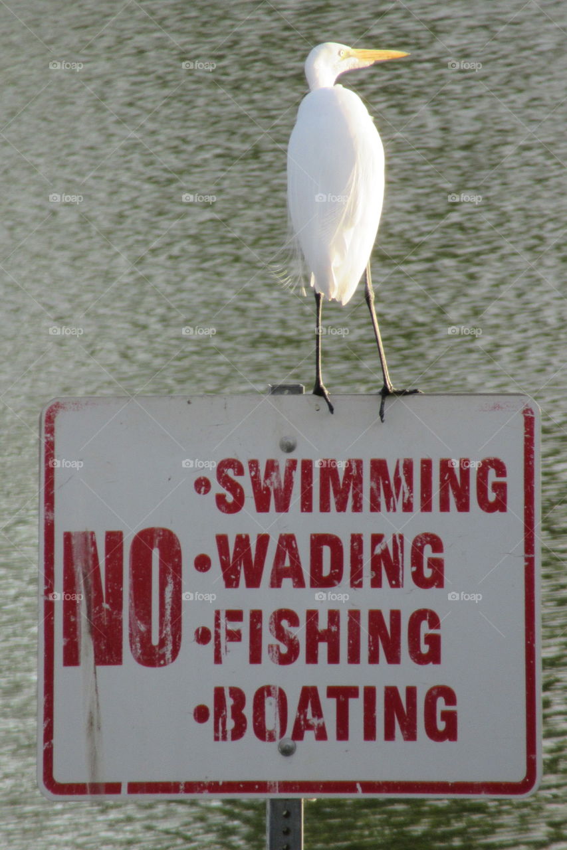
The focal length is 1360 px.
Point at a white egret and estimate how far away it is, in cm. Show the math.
Position in the image: (336, 187)
Endpoints: (331, 42), (331, 412)
Span in pixels = 412 - 42 = 370 px
Real span ≈ 58.0 cm
Distance = focal length * real span / span in pixels = 1360 * 58.0 / 370 = 213.2 cm
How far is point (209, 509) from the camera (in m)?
1.53
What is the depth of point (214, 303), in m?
2.59
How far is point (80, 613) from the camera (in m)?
1.51
